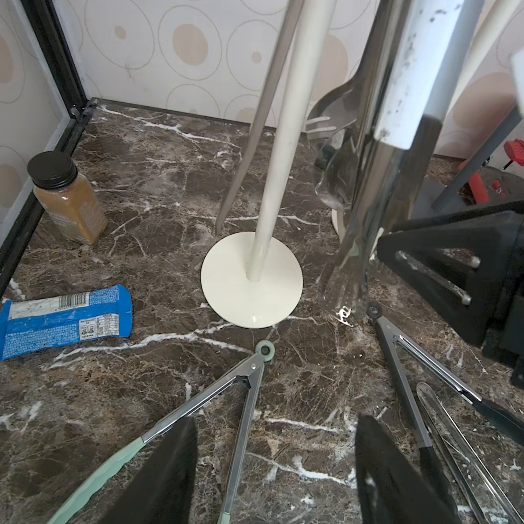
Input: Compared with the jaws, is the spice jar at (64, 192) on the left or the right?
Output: left
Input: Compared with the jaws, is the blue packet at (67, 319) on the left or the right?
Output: left
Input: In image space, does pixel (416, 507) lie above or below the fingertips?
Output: below
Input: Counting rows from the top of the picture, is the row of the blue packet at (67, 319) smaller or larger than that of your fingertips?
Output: smaller
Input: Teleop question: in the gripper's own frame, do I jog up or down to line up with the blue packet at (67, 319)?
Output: down
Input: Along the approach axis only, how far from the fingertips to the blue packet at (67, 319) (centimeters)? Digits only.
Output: 20.5
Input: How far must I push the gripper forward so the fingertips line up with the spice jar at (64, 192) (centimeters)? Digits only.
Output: 25.8
